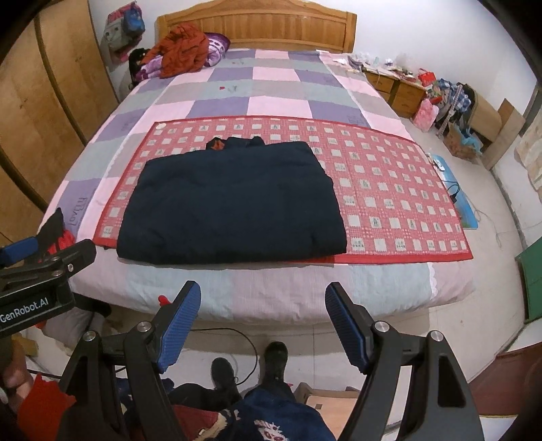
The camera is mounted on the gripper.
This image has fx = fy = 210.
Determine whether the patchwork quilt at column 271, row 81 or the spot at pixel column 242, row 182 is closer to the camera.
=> The spot at pixel column 242, row 182 is closer.
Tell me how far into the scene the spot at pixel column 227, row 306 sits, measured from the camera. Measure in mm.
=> The spot at pixel column 227, row 306 sits about 524 mm away.
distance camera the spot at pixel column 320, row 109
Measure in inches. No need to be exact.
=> Roughly 38 in from the viewpoint.
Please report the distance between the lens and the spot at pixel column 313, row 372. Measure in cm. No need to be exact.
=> That's 81 cm.
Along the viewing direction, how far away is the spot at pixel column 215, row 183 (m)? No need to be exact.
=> Around 0.63 m.
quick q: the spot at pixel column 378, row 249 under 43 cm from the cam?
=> nope
